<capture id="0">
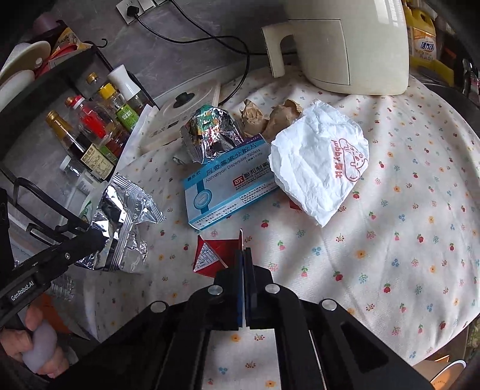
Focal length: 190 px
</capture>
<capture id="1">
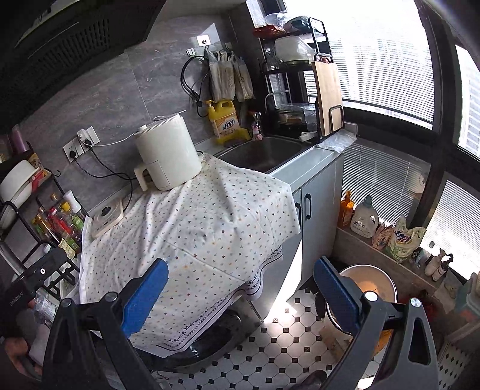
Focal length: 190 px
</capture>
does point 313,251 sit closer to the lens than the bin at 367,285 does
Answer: No
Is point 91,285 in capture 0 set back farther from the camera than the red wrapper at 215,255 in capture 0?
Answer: Yes
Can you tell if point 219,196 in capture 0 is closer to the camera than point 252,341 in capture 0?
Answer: No
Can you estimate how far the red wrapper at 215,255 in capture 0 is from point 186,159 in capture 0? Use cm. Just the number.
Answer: 17.1
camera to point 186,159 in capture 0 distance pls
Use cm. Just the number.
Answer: 25.1
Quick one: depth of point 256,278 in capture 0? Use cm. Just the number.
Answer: 8.9
